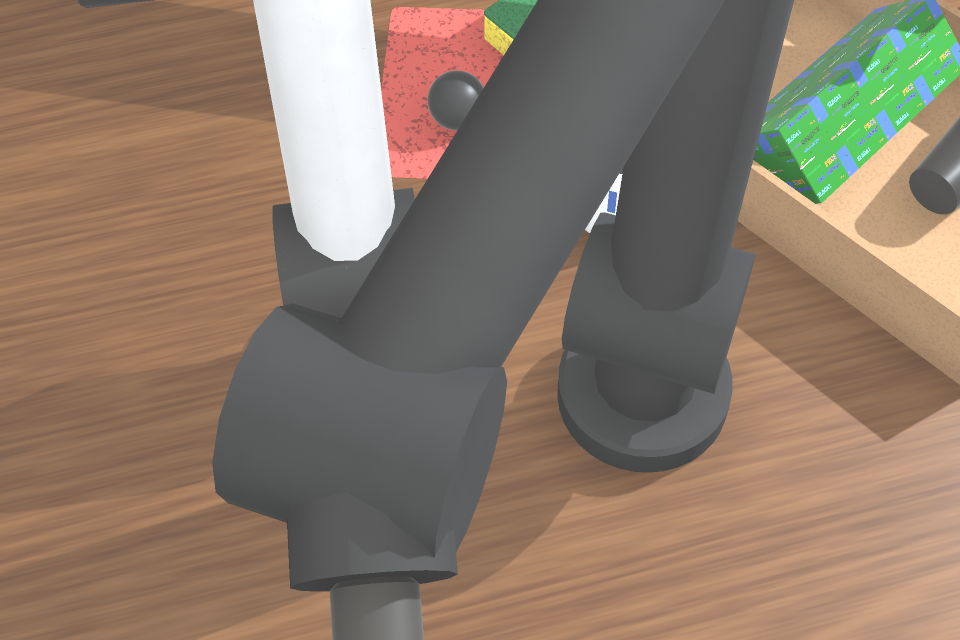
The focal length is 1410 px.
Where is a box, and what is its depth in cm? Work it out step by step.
Location: (857, 96)
Edge pixels: (821, 55), (895, 134)
Size in the image = sqrt((895 - 821)^2 + (134 - 55)^2) = 108 px
Actual size ≈ 9.7 cm
Distance from the camera = focal length * actual size / size in the image = 1410 * 9.7 / 108 = 126.6 cm
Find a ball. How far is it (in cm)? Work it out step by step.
Location: (453, 97)
Edge pixels: (436, 120), (465, 72)
Size in the image = sqrt((465 - 436)^2 + (120 - 72)^2) = 56 px
Actual size ≈ 4.8 cm
Distance from the camera = focal length * actual size / size in the image = 1410 * 4.8 / 56 = 120.9 cm
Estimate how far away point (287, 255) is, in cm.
98.6
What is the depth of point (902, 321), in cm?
112.5
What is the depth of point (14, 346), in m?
1.154
